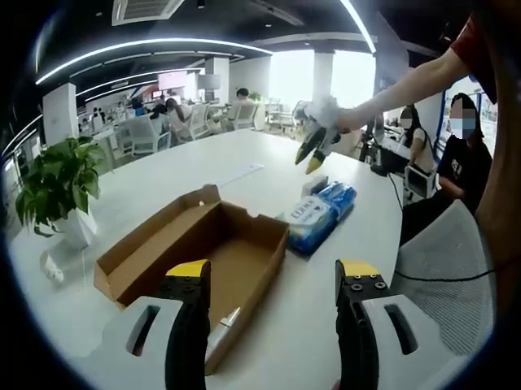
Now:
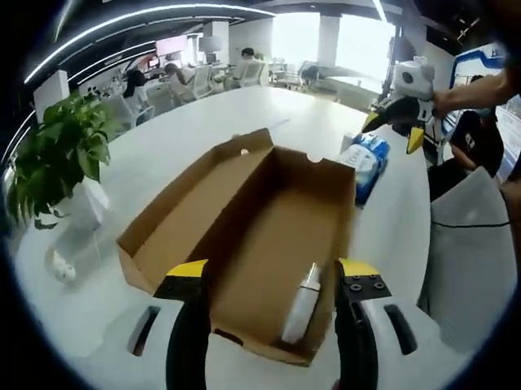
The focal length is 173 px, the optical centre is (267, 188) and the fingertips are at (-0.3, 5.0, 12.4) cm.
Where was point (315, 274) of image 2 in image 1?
[236, 315]
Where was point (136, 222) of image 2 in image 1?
[112, 250]
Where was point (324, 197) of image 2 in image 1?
[263, 248]
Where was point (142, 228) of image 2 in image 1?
[116, 255]
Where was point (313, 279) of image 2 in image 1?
[233, 319]
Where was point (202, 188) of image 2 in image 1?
[165, 231]
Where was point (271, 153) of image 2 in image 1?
[217, 208]
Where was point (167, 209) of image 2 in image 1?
[137, 243]
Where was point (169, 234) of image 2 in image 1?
[133, 263]
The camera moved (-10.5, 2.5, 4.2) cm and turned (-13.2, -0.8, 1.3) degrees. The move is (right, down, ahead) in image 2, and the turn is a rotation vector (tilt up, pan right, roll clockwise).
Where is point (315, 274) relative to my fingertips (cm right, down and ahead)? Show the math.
In image 1: (236, 315)
Lens distortion: too large to triangulate
Depth by eye ≈ 20.7 cm
Right of the camera ≈ 6.5 cm
Down from the camera ≈ 11.7 cm
From the fingertips = (right, down, depth) - fingertips = (6.5, 11.7, 20.7) - (-0.3, 5.0, 12.4) = (6.8, 6.7, 8.3) cm
Would closing now pinch that exact spot? no
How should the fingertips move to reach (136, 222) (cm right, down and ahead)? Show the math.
In image 1: (112, 250)
Lens distortion: too large to triangulate
Depth by eye ≈ 22.0 cm
Right of the camera ≈ -21.8 cm
Down from the camera ≈ 5.6 cm
From the fingertips = (right, down, depth) - fingertips = (-21.8, 5.6, 22.0) - (-0.3, 5.0, 12.4) = (-21.5, 0.6, 9.6) cm
Would closing now pinch that exact spot? no
